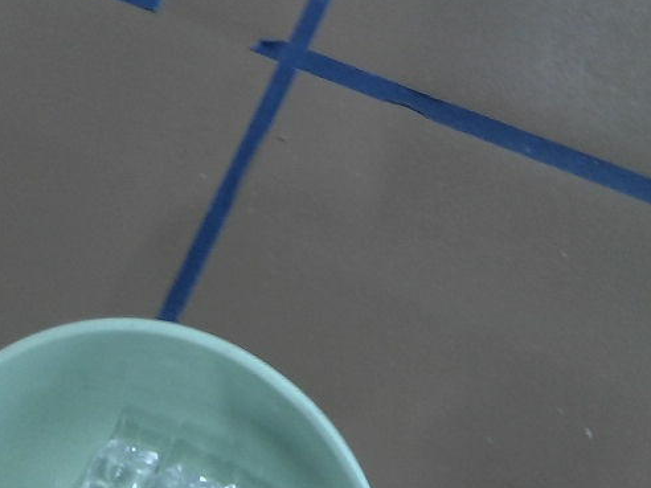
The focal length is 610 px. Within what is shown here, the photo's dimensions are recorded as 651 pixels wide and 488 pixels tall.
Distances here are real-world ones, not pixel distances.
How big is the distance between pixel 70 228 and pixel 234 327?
0.302ft

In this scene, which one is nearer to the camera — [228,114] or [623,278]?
[623,278]

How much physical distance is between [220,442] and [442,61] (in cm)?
18.2

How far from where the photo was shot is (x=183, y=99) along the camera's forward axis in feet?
0.937

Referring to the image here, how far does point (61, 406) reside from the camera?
19.0cm

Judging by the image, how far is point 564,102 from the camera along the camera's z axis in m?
0.259

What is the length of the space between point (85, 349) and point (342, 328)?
0.364 ft

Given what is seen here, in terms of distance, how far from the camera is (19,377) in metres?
0.181

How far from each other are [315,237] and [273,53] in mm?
87

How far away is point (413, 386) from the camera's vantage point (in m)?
0.255

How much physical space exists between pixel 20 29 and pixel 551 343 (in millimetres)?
288

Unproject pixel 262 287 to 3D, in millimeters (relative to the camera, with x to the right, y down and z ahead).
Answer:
(-28, 19, 270)

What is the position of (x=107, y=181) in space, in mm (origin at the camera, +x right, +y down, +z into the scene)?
(-101, -29, 287)

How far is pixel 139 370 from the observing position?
19.4 centimetres

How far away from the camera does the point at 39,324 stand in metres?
0.285

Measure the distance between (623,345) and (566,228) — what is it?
2.07 inches

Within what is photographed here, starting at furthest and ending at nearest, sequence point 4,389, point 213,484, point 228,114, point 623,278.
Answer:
point 228,114 → point 623,278 → point 213,484 → point 4,389

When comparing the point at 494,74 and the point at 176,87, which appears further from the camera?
the point at 176,87

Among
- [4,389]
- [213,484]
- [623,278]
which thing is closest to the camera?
[4,389]

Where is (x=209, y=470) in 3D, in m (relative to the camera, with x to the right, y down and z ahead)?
(-0.039, 0.076, 0.204)

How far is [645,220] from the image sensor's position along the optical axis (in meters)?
0.249

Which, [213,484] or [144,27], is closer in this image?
[213,484]

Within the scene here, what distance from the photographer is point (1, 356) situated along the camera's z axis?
0.177 meters
